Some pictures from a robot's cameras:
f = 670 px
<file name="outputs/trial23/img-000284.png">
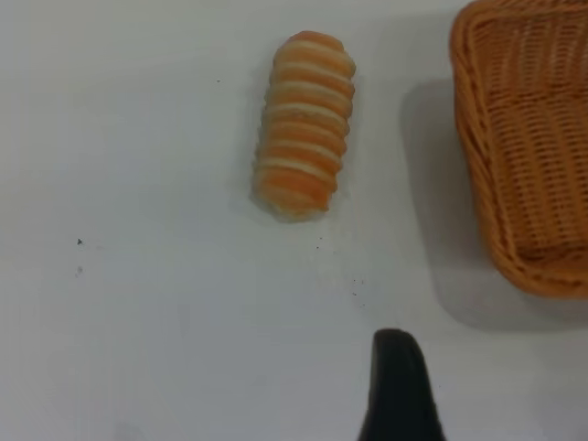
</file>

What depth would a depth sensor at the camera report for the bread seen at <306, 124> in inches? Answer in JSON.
{"result_in": 19}
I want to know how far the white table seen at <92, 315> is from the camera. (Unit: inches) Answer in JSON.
{"result_in": 18}
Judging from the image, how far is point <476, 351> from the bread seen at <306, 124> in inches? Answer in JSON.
{"result_in": 8}
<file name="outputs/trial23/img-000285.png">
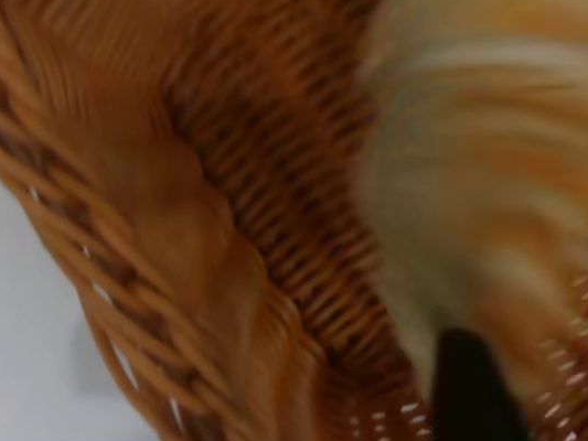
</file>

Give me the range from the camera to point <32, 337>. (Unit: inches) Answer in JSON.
{"result_in": 9}
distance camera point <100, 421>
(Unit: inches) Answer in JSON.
{"result_in": 9}
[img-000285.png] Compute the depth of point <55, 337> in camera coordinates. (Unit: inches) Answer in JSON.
{"result_in": 9}
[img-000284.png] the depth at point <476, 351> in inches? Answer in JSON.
{"result_in": 18}
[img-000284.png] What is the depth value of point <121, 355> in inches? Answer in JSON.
{"result_in": 17}
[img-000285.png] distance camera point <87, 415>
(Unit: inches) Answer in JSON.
{"result_in": 9}
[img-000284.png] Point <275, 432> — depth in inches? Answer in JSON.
{"result_in": 17}
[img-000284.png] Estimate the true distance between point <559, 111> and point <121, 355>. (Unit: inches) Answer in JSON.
{"result_in": 14}
